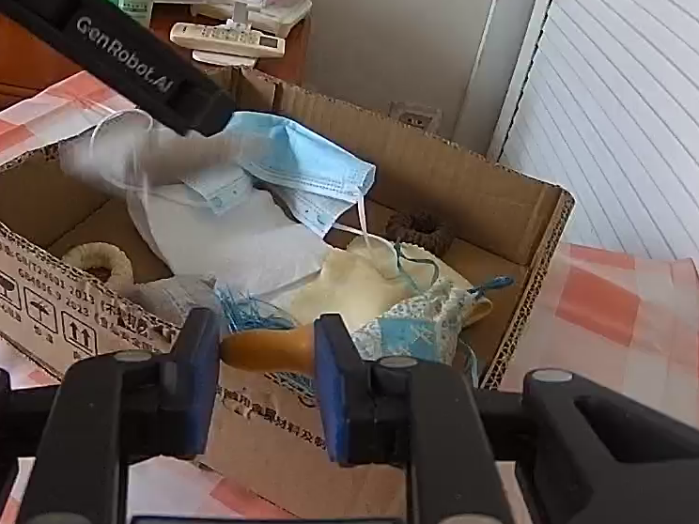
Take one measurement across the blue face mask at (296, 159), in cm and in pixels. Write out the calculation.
Real size ≈ 4.4 cm
Opposite edges: (275, 191), (315, 133)
Size in pixels = √((315 - 275)² + (191 - 133)²) = 70 px
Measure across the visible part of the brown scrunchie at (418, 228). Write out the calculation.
Real size ≈ 4.2 cm
Opposite edges: (389, 219), (452, 240)
Size in pixels = √((452 - 389)² + (240 - 219)²) = 66 px
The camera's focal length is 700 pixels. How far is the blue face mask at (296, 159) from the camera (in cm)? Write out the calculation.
Distance = focal length · real size / size in pixels = 700 · 4.4 / 70 = 44.0 cm
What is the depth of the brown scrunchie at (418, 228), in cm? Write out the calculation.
Distance = focal length · real size / size in pixels = 700 · 4.2 / 66 = 44.5 cm
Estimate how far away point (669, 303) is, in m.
0.432
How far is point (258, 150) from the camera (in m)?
0.436
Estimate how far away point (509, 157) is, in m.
1.020
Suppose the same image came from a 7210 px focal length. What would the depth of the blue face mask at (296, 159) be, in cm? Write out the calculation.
Distance = focal length · real size / size in pixels = 7210 · 4.4 / 70 = 453.2 cm
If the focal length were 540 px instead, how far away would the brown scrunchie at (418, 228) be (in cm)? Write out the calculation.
Distance = focal length · real size / size in pixels = 540 · 4.2 / 66 = 34.4 cm
